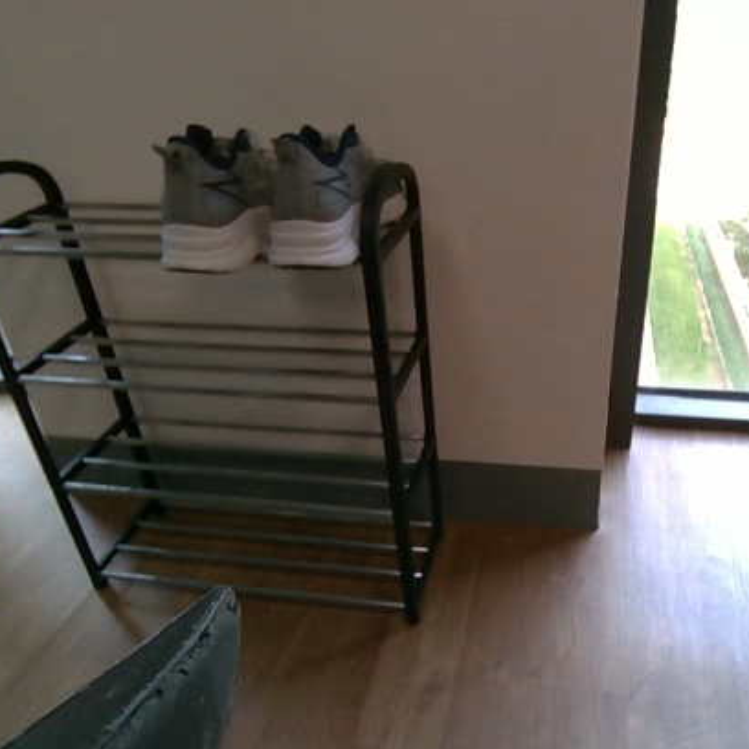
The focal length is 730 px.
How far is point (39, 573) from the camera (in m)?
1.125
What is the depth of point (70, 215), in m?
0.879
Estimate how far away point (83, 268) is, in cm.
92.7
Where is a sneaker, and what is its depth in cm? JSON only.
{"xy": [219, 178], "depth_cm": 70.0}
